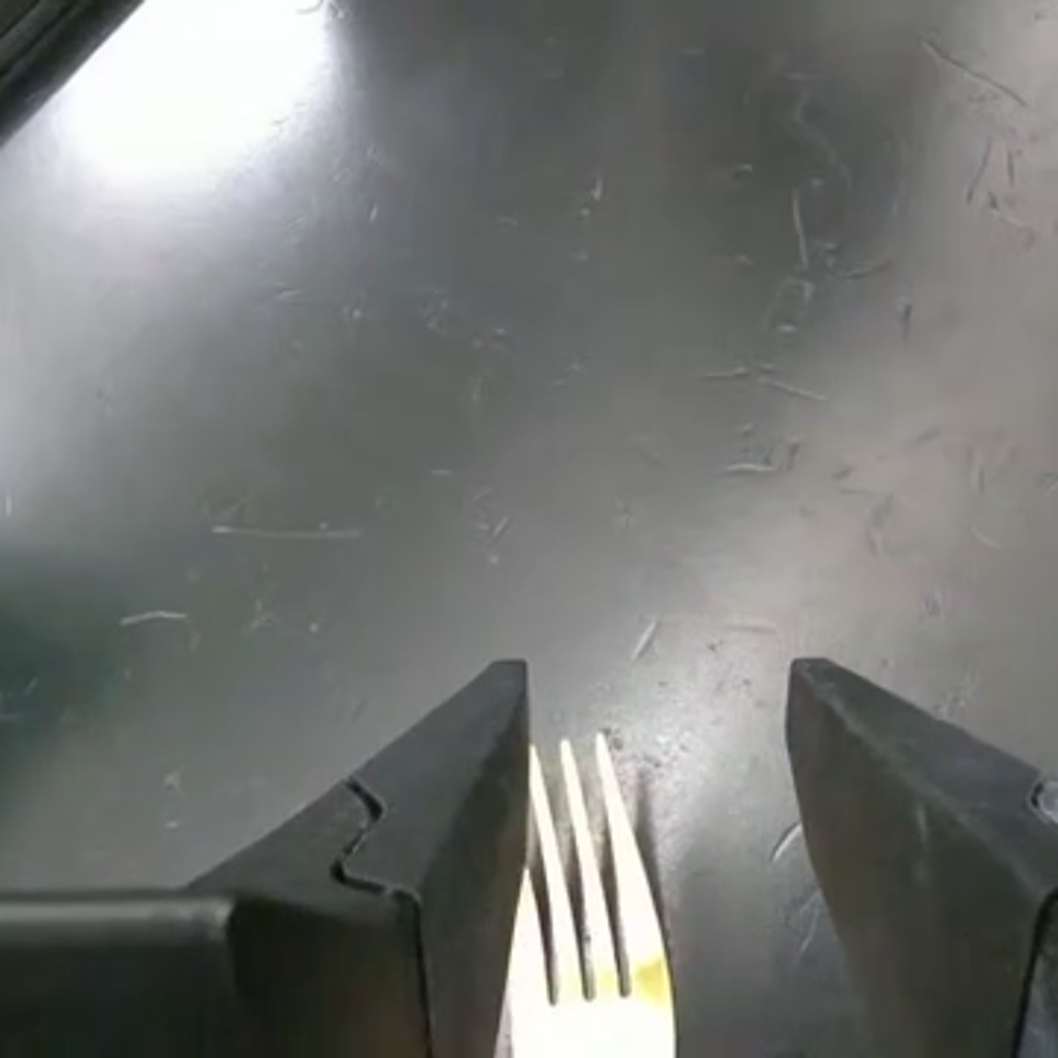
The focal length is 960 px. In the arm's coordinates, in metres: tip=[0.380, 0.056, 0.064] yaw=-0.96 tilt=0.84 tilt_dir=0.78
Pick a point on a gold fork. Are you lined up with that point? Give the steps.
Gold fork: at (589, 883)
Where the gripper would land if it went straight down: (703, 817)
Error right in the picture ~ -0.020 m
Error up in the picture ~ -0.011 m
Picture right, in the arm's axes = (cos(yaw), sin(yaw)) = (cos(-0.96), sin(-0.96)) = (0.574, -0.819)
Picture up, in the arm's axes = (-sin(yaw), cos(yaw)) = (0.819, 0.574)
Move = error right * picture right + error up * picture up = -0.020 * (0.574, -0.819) + (-0.011) * (0.819, 0.574) = (-0.020, 0.010) m
Target = tip + move = (0.380, 0.056) + (-0.020, 0.010) = (0.360, 0.066) m
Distance to move = sqrt((-0.020)**2 + 0.010**2) = 0.022 m
Lined up (within 0.02 m)? 0.022 >= 0.02, so no
